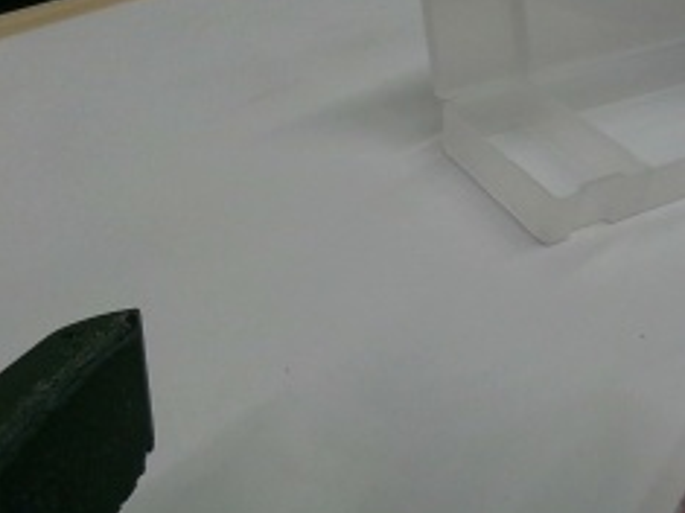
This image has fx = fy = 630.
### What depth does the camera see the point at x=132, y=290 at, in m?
0.212 metres.

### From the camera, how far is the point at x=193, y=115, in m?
0.296 metres.

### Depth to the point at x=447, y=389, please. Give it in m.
0.175 metres.

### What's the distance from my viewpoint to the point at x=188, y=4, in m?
0.396 metres.

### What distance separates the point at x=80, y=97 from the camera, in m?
0.313 metres.

